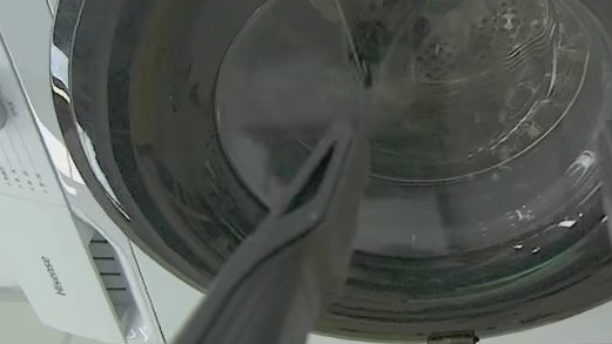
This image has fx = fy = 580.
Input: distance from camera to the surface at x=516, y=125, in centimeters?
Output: ~47.8 cm
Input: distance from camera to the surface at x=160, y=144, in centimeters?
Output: ~44.3 cm
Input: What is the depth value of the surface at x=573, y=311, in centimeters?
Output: ~50.5 cm
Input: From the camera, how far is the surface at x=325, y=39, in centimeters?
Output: ~43.1 cm
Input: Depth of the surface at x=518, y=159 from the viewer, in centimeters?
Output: ~49.6 cm
